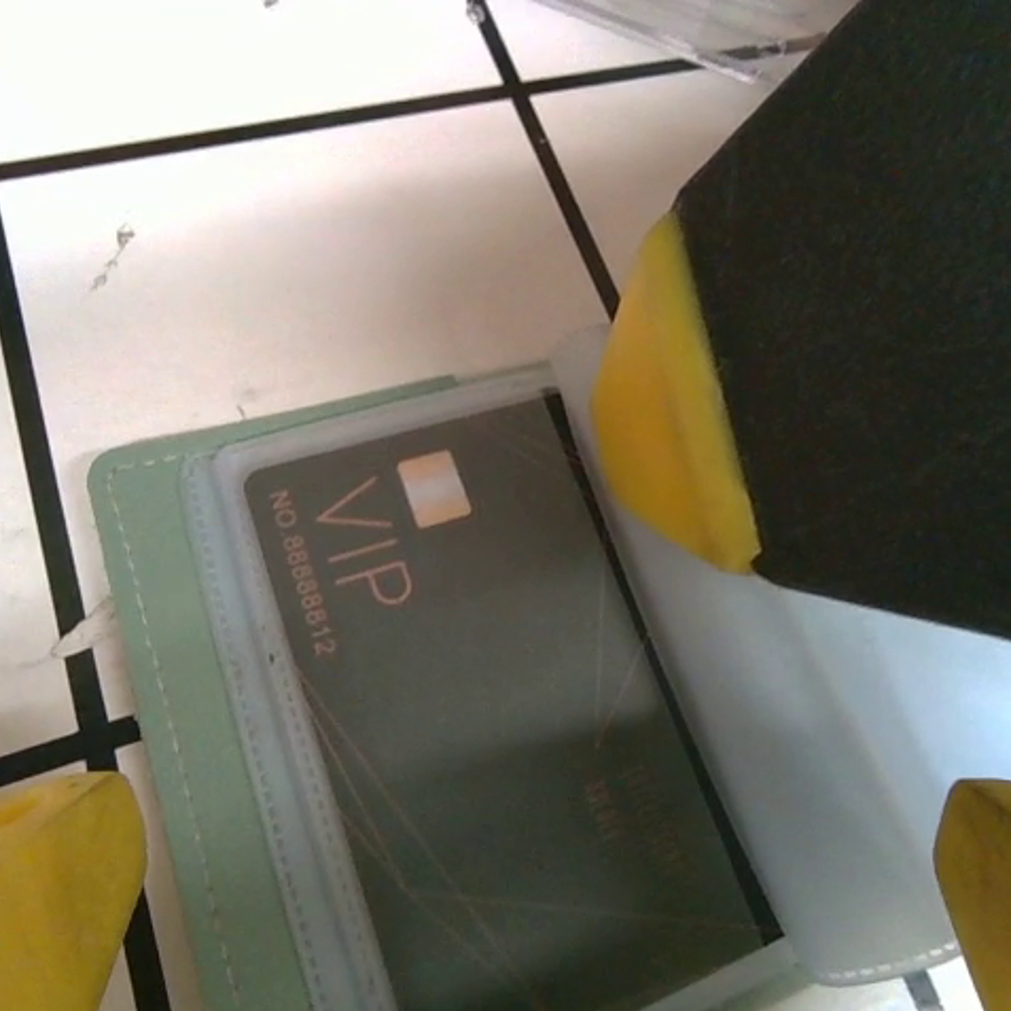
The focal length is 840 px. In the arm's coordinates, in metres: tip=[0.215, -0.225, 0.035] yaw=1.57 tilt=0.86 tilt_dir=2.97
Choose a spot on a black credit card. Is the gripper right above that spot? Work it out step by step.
Black credit card: at (554, 867)
Where the gripper would land: (511, 823)
Error right in the picture ≈ 0.006 m
Error up in the picture ≈ -0.006 m
Picture right, in the arm's axes = (cos(yaw), sin(yaw)) = (cos(1.57), sin(1.57)) = (0.001, 1.000)
Picture up, in the arm's axes = (-sin(yaw), cos(yaw)) = (-1.000, 0.001)
Move = error right × picture right + error up × picture up = 0.006 × (0.001, 1.000) + (-0.006) × (-1.000, 0.001) = (0.006, 0.006) m
Target = tip + move = (0.215, -0.225) + (0.006, 0.006) = (0.221, -0.219) m
Distance to move = √(0.006² + 0.006²) = 0.008 m
Lined up (within 0.02 m)? 0.008 < 0.02, so yes
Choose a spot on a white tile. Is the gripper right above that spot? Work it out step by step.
White tile: at (96, 73)
Where the gripper would land: (511, 823)
Error right in the picture ≈ -0.077 m
Error up in the picture ≈ 0.130 m
Picture right, in the arm's axes = (cos(yaw), sin(yaw)) = (cos(1.57), sin(1.57)) = (0.001, 1.000)
Picture up, in the arm's axes = (-sin(yaw), cos(yaw)) = (-1.000, 0.001)
Move = error right × picture right + error up × picture up = -0.077 × (0.001, 1.000) + 0.130 × (-1.000, 0.001) = (-0.130, -0.077) m
Target = tip + move = (0.215, -0.225) + (-0.130, -0.077) = (0.085, -0.302) m
Distance to move = √((-0.130)² + (-0.077)²) = 0.151 m
Lined up (within 0.02 m)? 0.151 ≥ 0.02, so no
